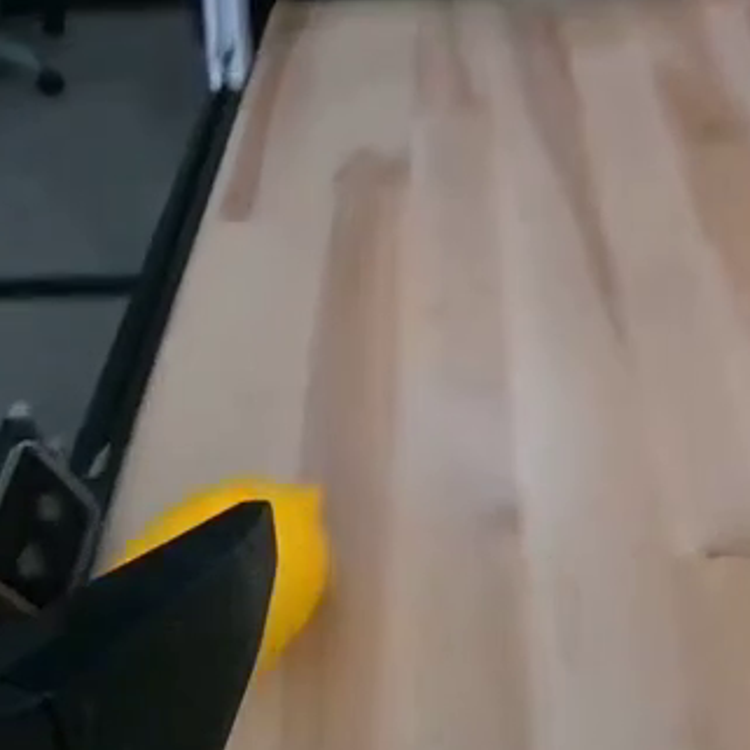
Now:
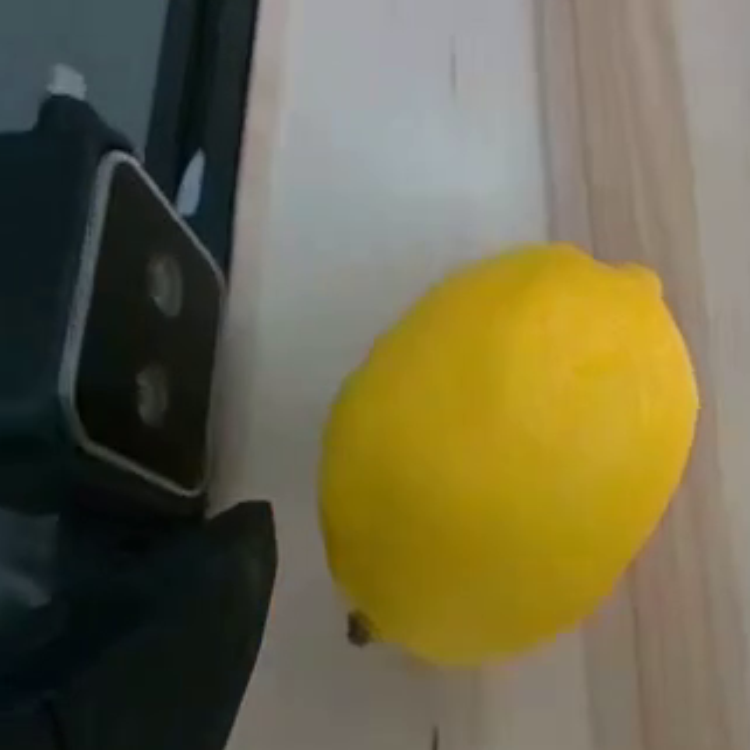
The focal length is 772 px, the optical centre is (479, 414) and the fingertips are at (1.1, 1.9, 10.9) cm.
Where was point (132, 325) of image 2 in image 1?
[24, 527]
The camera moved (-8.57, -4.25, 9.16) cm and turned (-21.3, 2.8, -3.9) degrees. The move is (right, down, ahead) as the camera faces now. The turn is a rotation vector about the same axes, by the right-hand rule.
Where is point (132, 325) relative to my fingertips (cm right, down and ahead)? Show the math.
Same point in image 1: (24, 527)
Lens distortion: small
Without the rotation = (24, 527) rotated by (21.3, -2.8, 3.9) degrees = (-37, 200)
Shift in x = -37 - 132 = -169 px
Pixels from centre = -37 - 479 = -516 px
Depth = (focal length * move right - pixels from centre * move ahead) / shift = (772 * (-8.57) - (-516) * 9.16) / (-169) = (-6616.04 - (-4726.56)) / (-169) = -1889.48 / (-169) = 11.2 cm
Right of the camera = (x - centre x) * depth / focal length = (132 - 479) * 11.2 / 772 = -5.0 cm
Down from the camera = (y - centre y) * depth / focal length = (325 - 414) * 11.2 / 772 = -1.3 cm
From the fingertips = (right, down, depth) - fingertips = (-5.0, -1.3, 11.2) - (1.1, 1.9, 10.9) = (-6.1, -3.2, 0.3) cm
If I closed now, would that point be between the fingertips? no
